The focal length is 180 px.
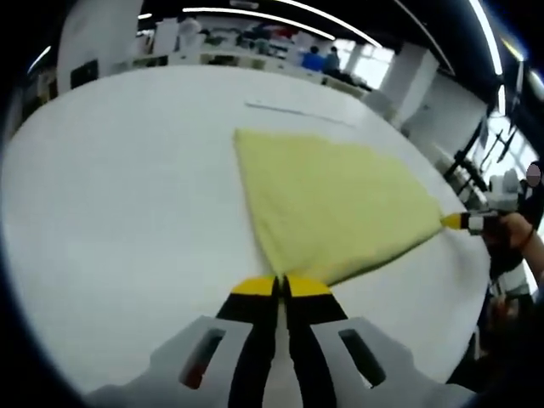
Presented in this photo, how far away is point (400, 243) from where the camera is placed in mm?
170

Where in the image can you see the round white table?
[119,187]

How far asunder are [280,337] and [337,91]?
1136 mm

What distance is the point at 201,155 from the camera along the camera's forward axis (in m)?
0.191

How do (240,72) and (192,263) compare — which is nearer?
(192,263)

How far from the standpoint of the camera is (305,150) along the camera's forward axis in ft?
0.801

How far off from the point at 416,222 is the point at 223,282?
0.838 feet

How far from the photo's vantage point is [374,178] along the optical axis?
0.249 m

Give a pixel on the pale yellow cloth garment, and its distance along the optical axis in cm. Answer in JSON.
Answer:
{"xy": [331, 208], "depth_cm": 17.7}

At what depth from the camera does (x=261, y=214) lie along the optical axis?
15.4 cm

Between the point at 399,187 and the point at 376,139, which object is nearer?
the point at 399,187

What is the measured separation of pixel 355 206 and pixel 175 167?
0.201 metres

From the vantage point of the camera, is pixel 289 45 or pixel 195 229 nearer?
pixel 195 229

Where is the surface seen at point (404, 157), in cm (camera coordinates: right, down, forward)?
(36.2, -12.1, 42.2)

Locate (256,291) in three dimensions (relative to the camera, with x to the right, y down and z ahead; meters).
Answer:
(-0.012, 0.049, 0.088)

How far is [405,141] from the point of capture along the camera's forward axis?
1.981 ft

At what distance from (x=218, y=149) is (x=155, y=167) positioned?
0.080 meters

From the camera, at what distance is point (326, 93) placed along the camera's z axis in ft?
2.276

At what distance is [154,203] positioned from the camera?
5.25 inches
